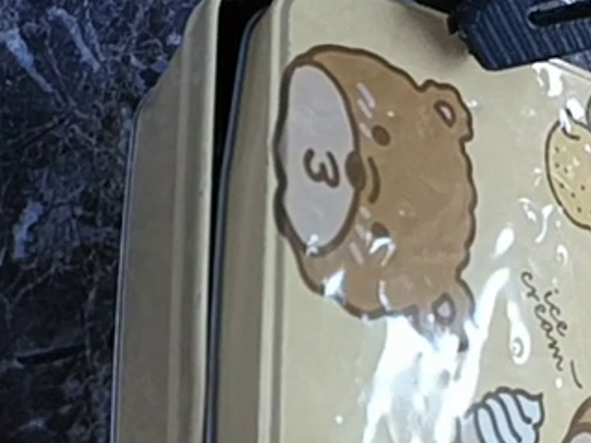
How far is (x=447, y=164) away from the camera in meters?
0.132

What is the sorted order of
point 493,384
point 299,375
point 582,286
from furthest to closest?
point 582,286 > point 493,384 > point 299,375

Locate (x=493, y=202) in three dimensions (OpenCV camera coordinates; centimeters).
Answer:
(4.4, -0.4, 13.5)

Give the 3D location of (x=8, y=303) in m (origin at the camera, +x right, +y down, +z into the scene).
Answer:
(-0.068, 0.020, 0.140)

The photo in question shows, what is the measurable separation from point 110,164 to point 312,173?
0.073 metres

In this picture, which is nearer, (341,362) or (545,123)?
(341,362)

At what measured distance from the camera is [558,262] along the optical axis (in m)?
0.141

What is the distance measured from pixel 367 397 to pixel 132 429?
52 millimetres

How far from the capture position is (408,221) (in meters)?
0.121

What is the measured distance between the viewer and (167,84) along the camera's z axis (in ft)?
0.438

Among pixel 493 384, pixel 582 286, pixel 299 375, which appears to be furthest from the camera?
pixel 582 286

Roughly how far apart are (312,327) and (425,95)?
6.0 cm

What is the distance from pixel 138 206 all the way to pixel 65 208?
0.024 metres

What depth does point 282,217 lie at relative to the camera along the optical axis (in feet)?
0.349

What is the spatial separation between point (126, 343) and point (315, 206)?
0.194 feet

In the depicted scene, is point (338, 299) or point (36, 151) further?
point (36, 151)

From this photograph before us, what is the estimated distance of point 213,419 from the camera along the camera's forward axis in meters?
0.098

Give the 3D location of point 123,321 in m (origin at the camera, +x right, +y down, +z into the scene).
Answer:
(-0.040, 0.024, 0.146)

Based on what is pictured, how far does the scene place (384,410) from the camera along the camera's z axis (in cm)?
10.6

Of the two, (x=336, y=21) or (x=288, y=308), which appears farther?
(x=336, y=21)

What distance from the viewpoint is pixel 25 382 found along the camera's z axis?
137 mm

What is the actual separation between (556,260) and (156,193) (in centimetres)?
9.2

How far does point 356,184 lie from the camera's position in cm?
11.8
